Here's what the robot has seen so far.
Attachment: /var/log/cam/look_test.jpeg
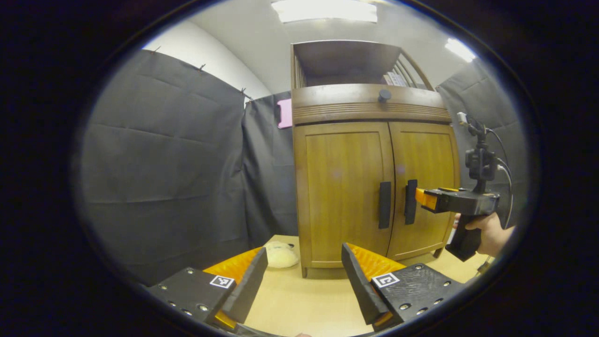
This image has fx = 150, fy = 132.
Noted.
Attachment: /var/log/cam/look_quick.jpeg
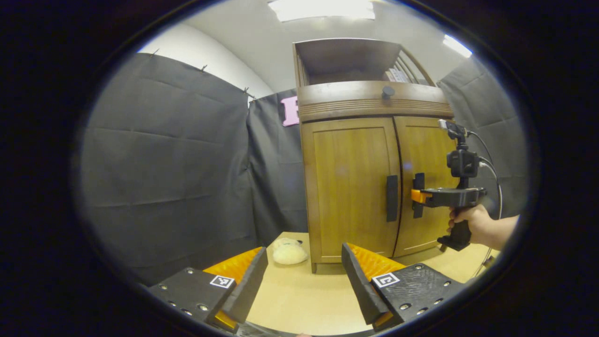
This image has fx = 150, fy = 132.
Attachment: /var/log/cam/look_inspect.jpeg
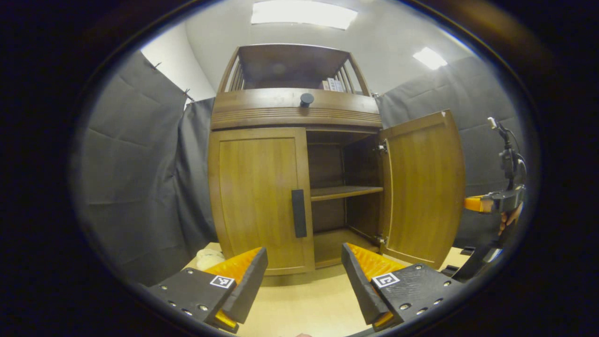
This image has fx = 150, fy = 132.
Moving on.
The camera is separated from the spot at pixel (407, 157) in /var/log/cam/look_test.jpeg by 35.5 centimetres.
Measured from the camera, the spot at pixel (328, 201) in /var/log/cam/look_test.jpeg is 41.1 centimetres away.
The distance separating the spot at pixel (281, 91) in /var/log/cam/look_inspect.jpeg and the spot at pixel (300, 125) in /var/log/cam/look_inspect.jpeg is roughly 15.5 centimetres.
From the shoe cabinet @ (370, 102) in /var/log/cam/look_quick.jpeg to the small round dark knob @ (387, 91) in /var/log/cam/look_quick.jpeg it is 7.4 centimetres.
